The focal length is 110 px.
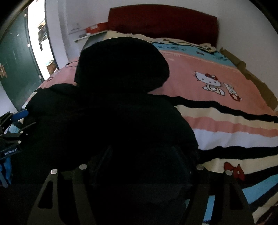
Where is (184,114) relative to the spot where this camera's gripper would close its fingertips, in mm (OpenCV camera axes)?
(119, -45, 152)

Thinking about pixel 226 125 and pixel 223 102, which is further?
pixel 223 102

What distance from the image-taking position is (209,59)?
0.64m

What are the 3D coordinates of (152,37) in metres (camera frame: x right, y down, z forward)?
(0.130, -0.994, 1.046)

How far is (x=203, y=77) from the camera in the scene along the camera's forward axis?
0.44m

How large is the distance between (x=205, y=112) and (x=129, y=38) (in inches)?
13.45

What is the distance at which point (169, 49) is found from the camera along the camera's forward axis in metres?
0.72

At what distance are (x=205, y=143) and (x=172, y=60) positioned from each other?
0.53 m

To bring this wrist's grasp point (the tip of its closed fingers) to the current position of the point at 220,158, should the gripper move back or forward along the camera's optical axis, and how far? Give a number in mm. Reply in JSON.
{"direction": "forward", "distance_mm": 45}

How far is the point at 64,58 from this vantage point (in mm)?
895

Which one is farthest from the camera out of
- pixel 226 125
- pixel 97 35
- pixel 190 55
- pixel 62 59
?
pixel 97 35

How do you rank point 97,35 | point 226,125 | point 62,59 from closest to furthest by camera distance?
point 226,125, point 62,59, point 97,35

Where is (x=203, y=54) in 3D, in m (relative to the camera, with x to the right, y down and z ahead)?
(0.564, -0.575, 0.722)

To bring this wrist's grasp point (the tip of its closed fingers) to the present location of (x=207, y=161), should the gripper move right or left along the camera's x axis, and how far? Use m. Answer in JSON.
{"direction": "right", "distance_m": 0.137}

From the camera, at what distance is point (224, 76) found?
46.3 centimetres

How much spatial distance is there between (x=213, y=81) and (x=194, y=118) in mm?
318

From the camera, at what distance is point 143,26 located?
95.0cm

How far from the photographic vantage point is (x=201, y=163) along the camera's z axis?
0.18 meters

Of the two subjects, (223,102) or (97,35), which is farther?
(97,35)

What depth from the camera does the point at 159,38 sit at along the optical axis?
39.37 inches

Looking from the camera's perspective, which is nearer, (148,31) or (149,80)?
(149,80)

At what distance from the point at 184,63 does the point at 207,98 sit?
334 millimetres

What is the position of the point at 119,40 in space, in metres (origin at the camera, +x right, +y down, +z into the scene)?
(-0.073, -0.255, 0.279)

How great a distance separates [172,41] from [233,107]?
1000mm

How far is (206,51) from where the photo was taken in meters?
0.77

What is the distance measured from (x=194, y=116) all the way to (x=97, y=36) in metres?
1.52

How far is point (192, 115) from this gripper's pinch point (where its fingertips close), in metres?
0.21
